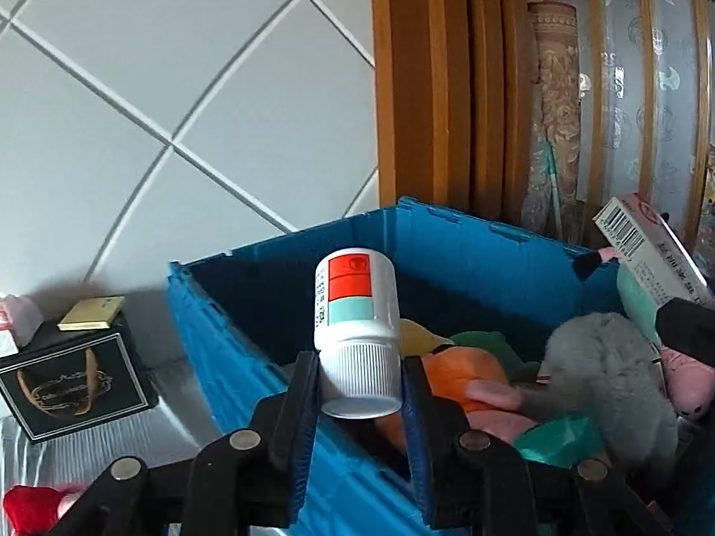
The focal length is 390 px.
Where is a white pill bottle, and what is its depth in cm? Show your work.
Position in the image: (355, 280)
Opposite edges: (354, 248), (358, 418)
Span in pixels = sqrt((358 - 354)^2 + (418 - 248)^2) = 170 px
True span: about 5.2 cm
Distance from the camera = focal length * true span / span in pixels = 390 * 5.2 / 170 = 11.9 cm
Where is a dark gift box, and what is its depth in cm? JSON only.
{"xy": [69, 382], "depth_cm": 50.2}
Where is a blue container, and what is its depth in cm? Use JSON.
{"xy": [465, 272], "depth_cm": 56.9}
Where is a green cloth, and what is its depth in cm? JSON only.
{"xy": [565, 440], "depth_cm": 18.3}
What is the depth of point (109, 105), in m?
0.54
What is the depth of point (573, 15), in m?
0.93
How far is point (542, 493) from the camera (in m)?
0.06
